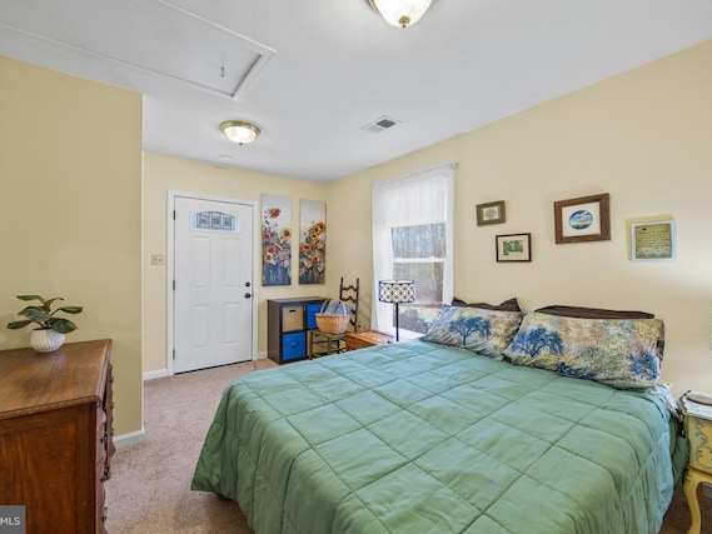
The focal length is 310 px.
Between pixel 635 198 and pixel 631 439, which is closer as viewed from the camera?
pixel 631 439

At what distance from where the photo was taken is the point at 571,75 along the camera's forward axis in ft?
6.93

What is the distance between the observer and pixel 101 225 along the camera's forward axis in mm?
2046

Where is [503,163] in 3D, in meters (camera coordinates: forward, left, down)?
(2.69, -1.25, -0.89)

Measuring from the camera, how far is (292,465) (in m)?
1.08

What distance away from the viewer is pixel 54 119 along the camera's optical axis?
74.6 inches

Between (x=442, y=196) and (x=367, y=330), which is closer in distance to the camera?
(x=442, y=196)

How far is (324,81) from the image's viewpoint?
208cm

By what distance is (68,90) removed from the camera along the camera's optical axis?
1.93m

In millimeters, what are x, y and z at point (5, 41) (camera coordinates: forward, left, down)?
(1624, 1998, -1281)

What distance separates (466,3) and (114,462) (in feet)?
11.1

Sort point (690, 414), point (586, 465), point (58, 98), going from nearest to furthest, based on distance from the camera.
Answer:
point (586, 465) < point (690, 414) < point (58, 98)

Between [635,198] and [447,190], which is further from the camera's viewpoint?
[447,190]

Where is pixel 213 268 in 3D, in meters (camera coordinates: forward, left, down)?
(3.77, 1.82, 0.02)

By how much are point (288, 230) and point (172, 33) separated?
9.42ft

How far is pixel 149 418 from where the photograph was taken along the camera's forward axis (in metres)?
2.52

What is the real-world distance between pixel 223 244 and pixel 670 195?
4072 mm

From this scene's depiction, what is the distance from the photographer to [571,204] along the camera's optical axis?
7.58ft

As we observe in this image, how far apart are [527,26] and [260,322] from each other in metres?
3.91

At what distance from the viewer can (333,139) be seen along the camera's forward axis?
3.03 metres

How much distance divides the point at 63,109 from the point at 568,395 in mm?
3500

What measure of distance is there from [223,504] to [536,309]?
2483mm

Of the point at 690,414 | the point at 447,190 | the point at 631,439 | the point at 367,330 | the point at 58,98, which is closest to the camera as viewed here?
the point at 631,439
